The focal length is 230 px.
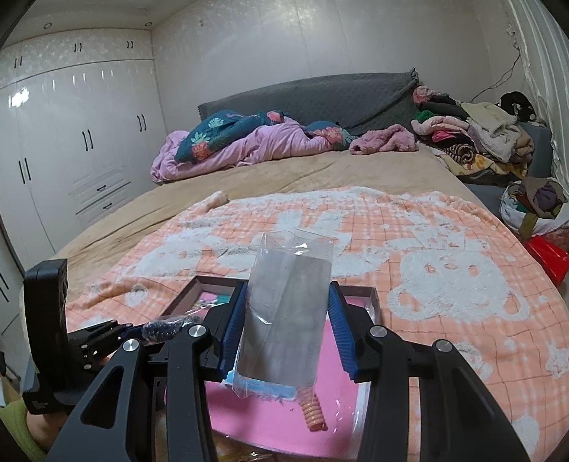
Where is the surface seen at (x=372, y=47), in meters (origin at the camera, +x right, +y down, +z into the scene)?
(0.783, -1.646, 1.438)

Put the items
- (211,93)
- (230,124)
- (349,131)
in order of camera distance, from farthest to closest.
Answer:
(211,93)
(349,131)
(230,124)

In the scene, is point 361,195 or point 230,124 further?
point 230,124

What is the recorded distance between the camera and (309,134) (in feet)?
4.698

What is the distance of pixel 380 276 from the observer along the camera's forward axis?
0.357m

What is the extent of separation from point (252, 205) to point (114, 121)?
2.329 m

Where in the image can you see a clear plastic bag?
(286, 310)

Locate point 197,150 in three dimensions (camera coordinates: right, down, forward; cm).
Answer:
(-59.1, -54.3, 139.6)

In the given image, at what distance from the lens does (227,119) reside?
4.881ft

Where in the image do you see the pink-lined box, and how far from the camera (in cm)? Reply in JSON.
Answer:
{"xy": [375, 295], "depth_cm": 27.3}

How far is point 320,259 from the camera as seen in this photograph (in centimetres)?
12.0

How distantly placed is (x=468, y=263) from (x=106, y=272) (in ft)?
2.916

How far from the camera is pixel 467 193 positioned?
0.574 metres

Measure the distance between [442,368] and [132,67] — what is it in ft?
10.800

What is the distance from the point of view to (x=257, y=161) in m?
1.454

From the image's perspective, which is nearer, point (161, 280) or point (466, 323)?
point (466, 323)

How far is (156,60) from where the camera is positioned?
6.671 feet

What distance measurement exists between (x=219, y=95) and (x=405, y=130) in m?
1.919

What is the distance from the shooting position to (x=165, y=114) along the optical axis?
7.895 ft
